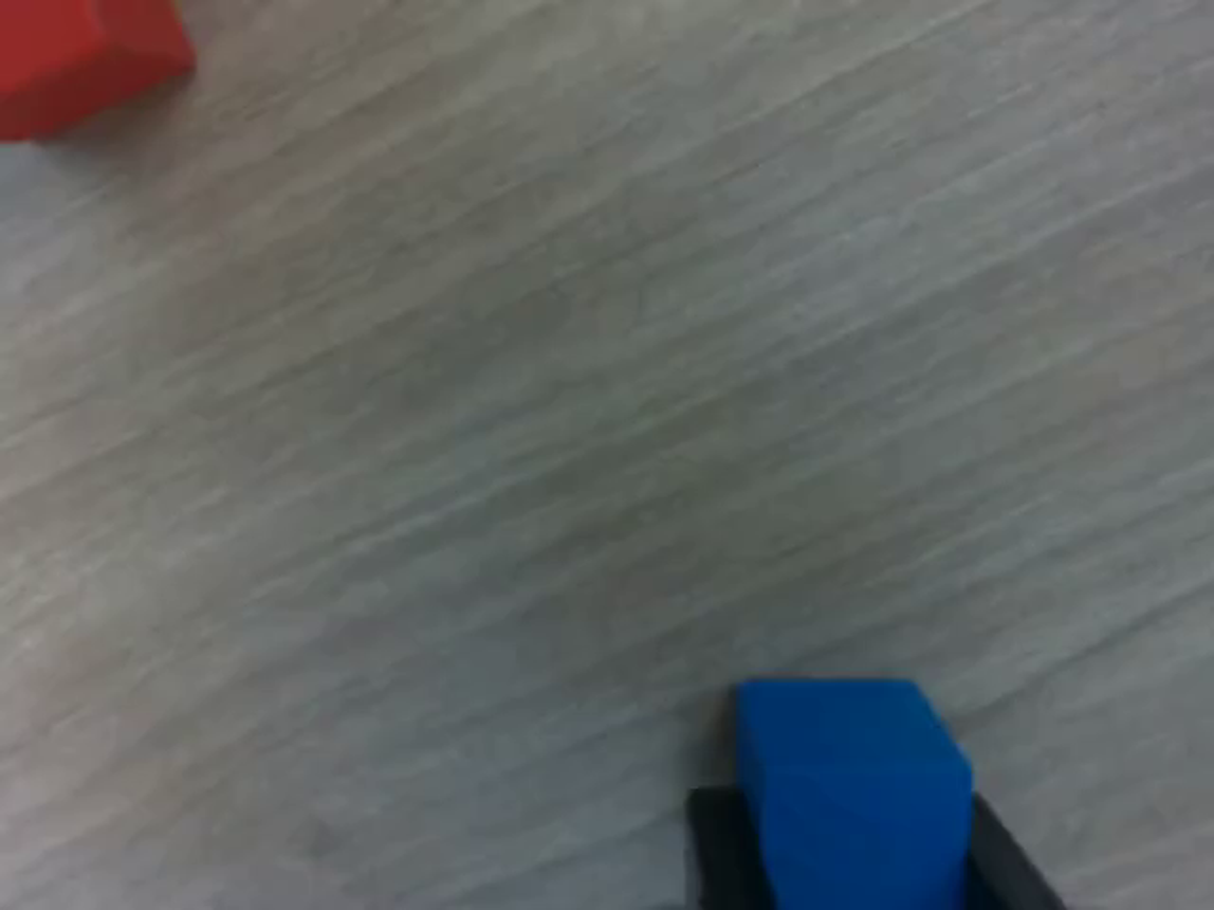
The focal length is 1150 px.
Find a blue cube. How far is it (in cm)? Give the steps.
Pixel: (858, 782)
Edge pixels: (746, 794), (972, 794)
Span in pixels = 972 − 746 = 226 px
True span ≈ 2.7 cm
Depth = focal length × true span / span in pixels = 1150 × 2.7 / 226 = 13.7 cm
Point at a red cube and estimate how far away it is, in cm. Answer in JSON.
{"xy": [78, 57], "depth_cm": 12.2}
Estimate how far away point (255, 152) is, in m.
0.148
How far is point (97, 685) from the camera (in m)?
0.168
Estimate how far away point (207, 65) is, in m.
0.146
